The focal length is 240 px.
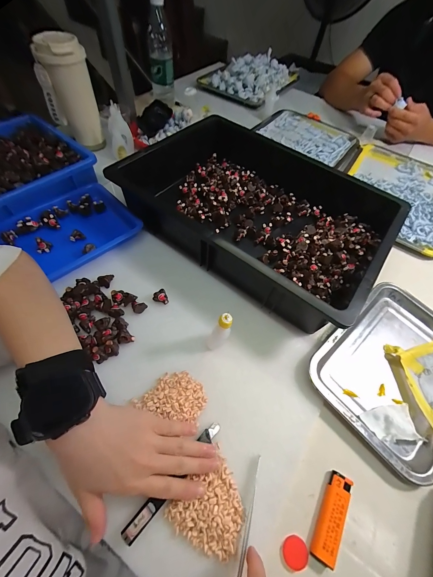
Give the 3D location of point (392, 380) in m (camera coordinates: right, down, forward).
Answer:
(0.259, 0.137, 0.345)

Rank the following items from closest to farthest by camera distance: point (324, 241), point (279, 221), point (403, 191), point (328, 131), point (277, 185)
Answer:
point (324, 241), point (279, 221), point (277, 185), point (403, 191), point (328, 131)

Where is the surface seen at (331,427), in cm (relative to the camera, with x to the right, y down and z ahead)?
(14.9, 18.2, 30.3)

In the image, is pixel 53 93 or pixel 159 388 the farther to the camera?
pixel 53 93

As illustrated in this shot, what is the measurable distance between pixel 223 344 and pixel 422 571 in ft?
1.00

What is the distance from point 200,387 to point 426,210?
0.62m

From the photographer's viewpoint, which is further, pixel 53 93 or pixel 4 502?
pixel 53 93

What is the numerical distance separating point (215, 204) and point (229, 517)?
481 mm

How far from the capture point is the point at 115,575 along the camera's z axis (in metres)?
0.28

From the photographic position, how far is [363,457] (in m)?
0.29

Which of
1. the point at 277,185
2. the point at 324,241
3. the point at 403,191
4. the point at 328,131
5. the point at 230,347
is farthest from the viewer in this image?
the point at 328,131

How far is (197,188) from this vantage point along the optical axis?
0.51 metres

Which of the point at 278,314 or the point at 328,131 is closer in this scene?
the point at 278,314

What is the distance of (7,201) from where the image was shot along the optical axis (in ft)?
1.29

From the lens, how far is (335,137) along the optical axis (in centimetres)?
70.3

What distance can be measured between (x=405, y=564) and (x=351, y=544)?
0.05 meters

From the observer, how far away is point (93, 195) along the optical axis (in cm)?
45.5

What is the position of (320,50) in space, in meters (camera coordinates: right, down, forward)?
(0.650, -1.472, 1.515)

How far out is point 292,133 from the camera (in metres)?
0.71

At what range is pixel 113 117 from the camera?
1.767ft

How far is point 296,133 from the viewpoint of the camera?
70.9 centimetres

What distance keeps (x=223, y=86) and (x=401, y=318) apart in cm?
89.2

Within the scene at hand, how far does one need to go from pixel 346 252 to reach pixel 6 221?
57.8 cm
